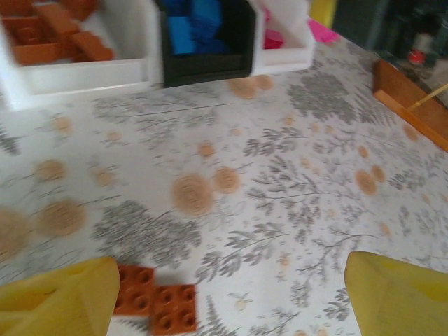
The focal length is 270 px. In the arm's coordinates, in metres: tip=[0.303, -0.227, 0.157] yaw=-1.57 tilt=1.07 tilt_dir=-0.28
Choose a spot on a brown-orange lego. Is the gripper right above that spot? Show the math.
Brown-orange lego: at (175, 301)
Where the gripper would land: (154, 301)
Offset right in the picture ≈ 0.014 m
Offset up in the picture ≈ 0.001 m
Picture right, in the arm's axes = (cos(yaw), sin(yaw)) = (cos(-1.57), sin(-1.57)) = (0.001, -1.000)
Picture up, in the arm's axes = (-sin(yaw), cos(yaw)) = (1.000, 0.001)
Move = offset right × picture right + offset up × picture up = 0.014 × (0.001, -1.000) + 0.001 × (1.000, 0.001) = (0.001, -0.014) m
New position = tip + move = (0.303, -0.227) + (0.001, -0.014) = (0.304, -0.241) m
Length of the move = √(0.001² + (-0.014)²) = 0.014 m
Lined up (within 0.02 m)? 0.014 < 0.02, so yes
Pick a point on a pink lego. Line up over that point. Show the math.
Pink lego: at (274, 41)
Where the gripper would land: (154, 301)
Offset right in the picture ≈ 0.116 m
Offset up in the picture ≈ 0.325 m
Picture right, in the arm's axes = (cos(yaw), sin(yaw)) = (cos(-1.57), sin(-1.57)) = (0.001, -1.000)
Picture up, in the arm's axes = (-sin(yaw), cos(yaw)) = (1.000, 0.001)
Move = offset right × picture right + offset up × picture up = 0.116 × (0.001, -1.000) + 0.325 × (1.000, 0.001) = (0.325, -0.116) m
New position = tip + move = (0.303, -0.227) + (0.325, -0.116) = (0.628, -0.343) m
Length of the move = √(0.325² + (-0.116)²) = 0.345 m
Lined up to begin with (within 0.02 m)? 0.345 ≥ 0.02, so no
